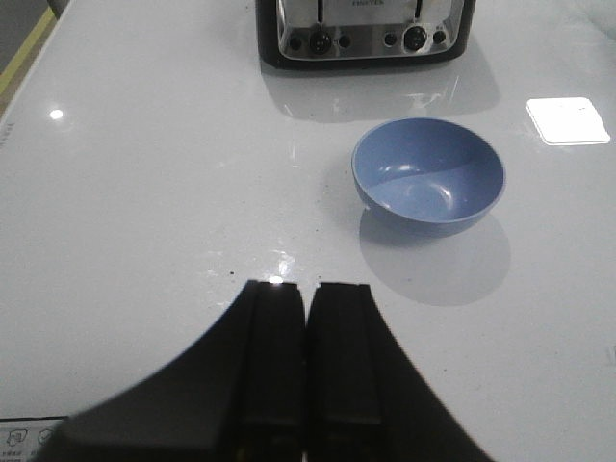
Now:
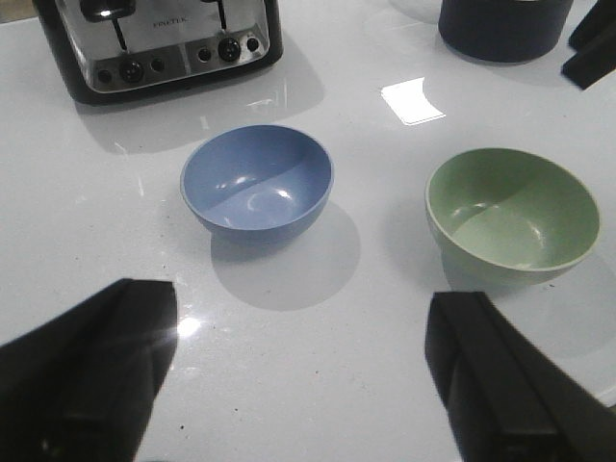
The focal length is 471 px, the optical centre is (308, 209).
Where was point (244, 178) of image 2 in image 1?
[409, 167]
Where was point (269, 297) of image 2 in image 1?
[408, 286]
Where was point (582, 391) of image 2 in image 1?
on the gripper
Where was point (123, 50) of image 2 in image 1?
[318, 22]
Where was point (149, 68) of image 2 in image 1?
[336, 43]
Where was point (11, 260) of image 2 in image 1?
[190, 189]
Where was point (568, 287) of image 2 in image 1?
out of view
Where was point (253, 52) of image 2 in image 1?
[437, 44]
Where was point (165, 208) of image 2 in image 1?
[324, 177]
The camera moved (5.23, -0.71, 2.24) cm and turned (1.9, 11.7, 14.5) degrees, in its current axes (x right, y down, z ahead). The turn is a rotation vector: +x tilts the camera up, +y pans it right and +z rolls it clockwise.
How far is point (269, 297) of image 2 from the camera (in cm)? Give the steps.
Match in image 1: (408, 286)
Lens distortion: small
Corrected for the turn = (408, 286) rotated by (-1.9, -11.7, -14.5) degrees = (329, 285)
Parallax in x = 329 − 269 = 60 px
Pixels from centre = 329 − 308 = 21 px
Depth = (focal length × move right − pixels from centre × move ahead) ÷ parallax = (471 × 5.23 − 21 × 2.24) ÷ 60 = (2463.33 − 47.04) ÷ 60 = 2416.29 ÷ 60 = 40.3 cm
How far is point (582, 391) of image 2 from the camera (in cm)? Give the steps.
Match in image 1: it moves with the camera, so can't triangulate
Estimated depth ≈ 7.6 cm
